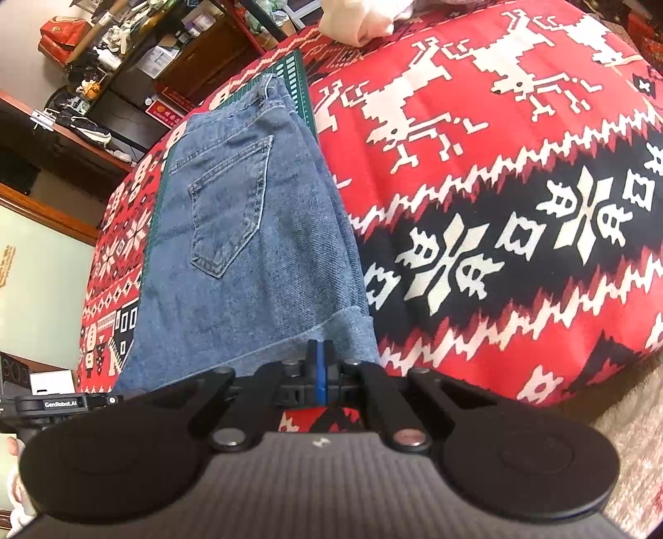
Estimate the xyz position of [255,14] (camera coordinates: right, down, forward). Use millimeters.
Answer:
(-258, -1024, 878)

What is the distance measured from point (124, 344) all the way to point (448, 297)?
0.418 m

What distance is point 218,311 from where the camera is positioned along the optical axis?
244mm

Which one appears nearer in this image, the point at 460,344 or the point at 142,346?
the point at 460,344

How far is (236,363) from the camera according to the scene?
0.218m

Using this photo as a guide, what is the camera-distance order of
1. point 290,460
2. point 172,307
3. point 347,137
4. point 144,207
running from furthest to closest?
point 144,207 > point 172,307 > point 347,137 > point 290,460

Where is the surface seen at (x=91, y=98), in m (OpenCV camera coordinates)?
(-1.318, -1.003, 1.188)

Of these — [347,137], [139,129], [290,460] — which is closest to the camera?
[290,460]

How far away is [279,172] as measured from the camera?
25.0cm

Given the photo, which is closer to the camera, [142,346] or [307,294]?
[307,294]

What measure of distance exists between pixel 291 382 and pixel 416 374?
0.129ft

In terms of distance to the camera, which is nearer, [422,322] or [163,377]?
[422,322]

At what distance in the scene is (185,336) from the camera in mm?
266

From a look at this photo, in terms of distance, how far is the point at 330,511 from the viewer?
0.037m

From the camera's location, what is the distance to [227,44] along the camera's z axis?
43.39 inches

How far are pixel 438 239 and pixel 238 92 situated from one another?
0.415 m

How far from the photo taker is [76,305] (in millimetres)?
1167

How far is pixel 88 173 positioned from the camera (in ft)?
6.356

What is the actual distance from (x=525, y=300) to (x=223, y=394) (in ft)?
0.491

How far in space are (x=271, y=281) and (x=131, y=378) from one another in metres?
0.218

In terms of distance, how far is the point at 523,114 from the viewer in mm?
162

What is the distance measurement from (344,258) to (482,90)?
0.573 feet

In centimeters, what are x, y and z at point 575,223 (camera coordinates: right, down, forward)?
(14.6, -2.8, 12.8)
